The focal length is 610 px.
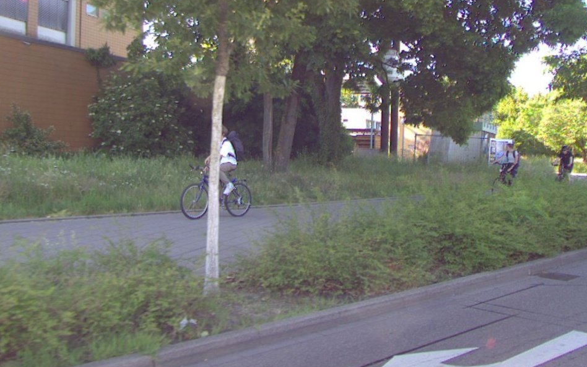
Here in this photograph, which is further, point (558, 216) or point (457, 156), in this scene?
point (457, 156)

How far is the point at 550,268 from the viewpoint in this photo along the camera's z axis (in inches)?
345

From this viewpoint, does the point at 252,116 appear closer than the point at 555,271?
No

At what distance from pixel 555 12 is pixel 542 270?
851cm

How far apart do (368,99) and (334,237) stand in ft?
73.6

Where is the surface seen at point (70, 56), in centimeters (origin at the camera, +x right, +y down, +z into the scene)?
(-886, -489, 2383)

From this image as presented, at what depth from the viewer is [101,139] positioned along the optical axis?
988 inches

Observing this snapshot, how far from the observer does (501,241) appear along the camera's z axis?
8.13 metres

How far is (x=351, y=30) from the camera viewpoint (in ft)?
47.7

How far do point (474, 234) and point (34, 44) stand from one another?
19.3 metres

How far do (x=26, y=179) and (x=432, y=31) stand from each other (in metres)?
11.8

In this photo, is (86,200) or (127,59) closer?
(127,59)

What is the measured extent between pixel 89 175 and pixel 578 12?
1190cm

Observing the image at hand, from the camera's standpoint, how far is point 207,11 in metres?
5.20

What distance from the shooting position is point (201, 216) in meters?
11.5

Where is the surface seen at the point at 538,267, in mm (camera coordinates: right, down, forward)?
(3358, 1112, 8716)

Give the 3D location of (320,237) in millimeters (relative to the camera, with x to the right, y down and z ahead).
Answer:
(288, 572, 6760)

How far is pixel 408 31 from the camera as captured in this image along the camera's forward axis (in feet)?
59.9

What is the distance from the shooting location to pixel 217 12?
17.3ft

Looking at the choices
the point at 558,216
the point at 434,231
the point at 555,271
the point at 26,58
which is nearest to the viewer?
the point at 434,231

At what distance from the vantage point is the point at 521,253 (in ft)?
29.3

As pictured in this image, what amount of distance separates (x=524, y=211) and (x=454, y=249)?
1571 mm

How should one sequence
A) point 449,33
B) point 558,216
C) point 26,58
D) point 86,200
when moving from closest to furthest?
point 558,216 < point 86,200 < point 449,33 < point 26,58
